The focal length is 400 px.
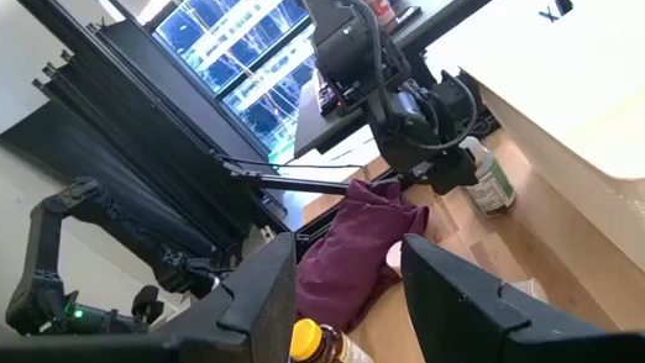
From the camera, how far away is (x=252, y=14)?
12.079 feet

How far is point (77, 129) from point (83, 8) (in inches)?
37.96

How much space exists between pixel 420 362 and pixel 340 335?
0.362ft

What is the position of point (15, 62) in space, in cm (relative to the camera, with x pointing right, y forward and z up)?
(-222.9, 284.7, 86.5)

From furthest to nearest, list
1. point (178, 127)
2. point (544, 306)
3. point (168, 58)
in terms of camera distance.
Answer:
point (168, 58), point (178, 127), point (544, 306)

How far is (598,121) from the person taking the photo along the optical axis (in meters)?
0.506

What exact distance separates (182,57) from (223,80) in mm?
435

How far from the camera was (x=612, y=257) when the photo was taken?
449 mm

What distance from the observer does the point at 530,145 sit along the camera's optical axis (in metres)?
0.465

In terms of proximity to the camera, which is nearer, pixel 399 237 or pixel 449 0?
pixel 399 237

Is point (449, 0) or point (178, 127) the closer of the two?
point (178, 127)

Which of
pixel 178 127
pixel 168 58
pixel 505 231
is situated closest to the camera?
pixel 505 231

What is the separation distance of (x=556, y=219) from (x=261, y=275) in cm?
55.6

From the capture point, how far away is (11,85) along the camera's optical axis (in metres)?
2.799

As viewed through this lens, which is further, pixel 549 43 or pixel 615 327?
pixel 549 43

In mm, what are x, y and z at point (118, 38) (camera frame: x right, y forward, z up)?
(-1618, 3122, 1129)

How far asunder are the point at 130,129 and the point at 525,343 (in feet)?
10.463

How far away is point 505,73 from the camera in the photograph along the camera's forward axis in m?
0.465

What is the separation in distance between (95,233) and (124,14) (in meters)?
1.962

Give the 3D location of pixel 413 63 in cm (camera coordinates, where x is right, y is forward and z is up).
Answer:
(23.3, 103.0, 30.4)

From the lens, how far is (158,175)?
3.098 m

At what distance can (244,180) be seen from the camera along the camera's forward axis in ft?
2.569

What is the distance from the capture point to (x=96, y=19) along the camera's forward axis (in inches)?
121.70
